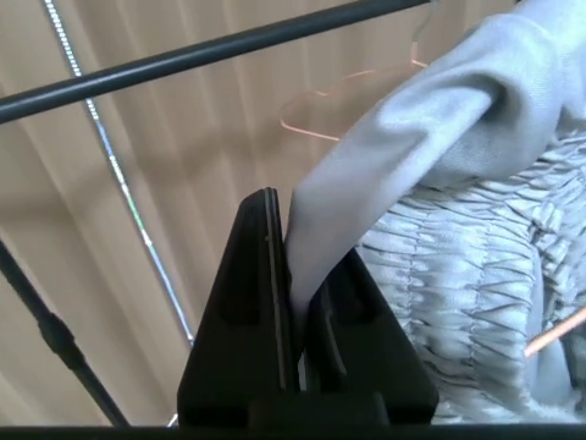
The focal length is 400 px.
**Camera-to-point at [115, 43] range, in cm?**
55.0 cm

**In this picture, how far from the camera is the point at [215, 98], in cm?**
65.8 cm

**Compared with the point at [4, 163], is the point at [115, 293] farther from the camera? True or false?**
True

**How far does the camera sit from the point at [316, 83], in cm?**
72.9 cm

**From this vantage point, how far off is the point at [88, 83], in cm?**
32.0 cm

